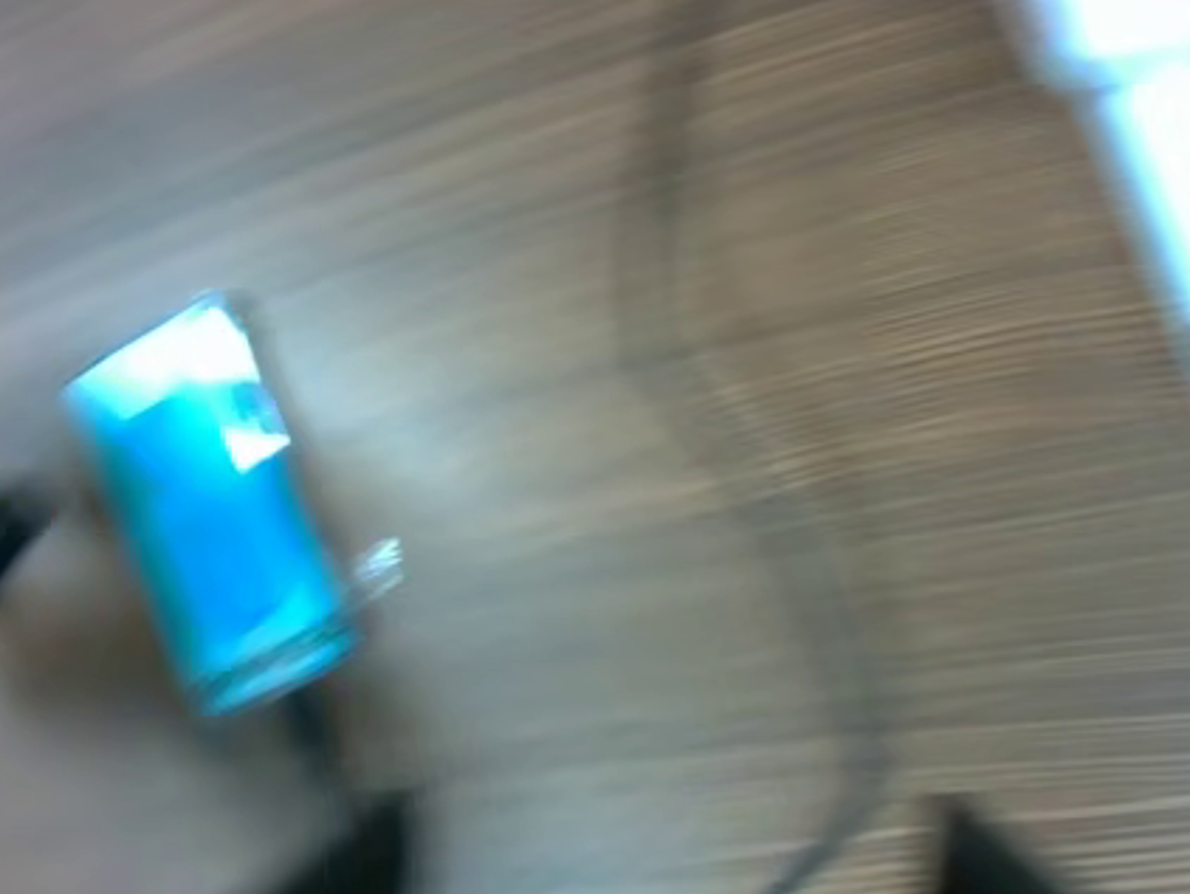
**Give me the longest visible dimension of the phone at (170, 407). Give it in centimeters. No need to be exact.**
about 14 cm

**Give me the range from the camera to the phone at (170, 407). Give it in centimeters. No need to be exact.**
about 34 cm

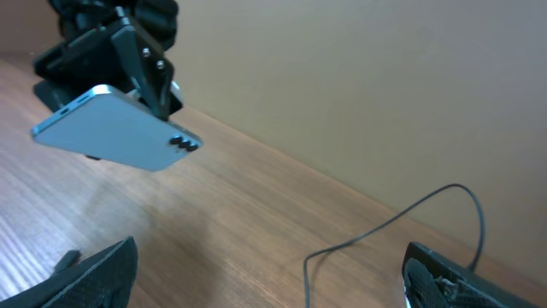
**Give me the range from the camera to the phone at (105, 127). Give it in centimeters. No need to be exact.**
about 21 cm

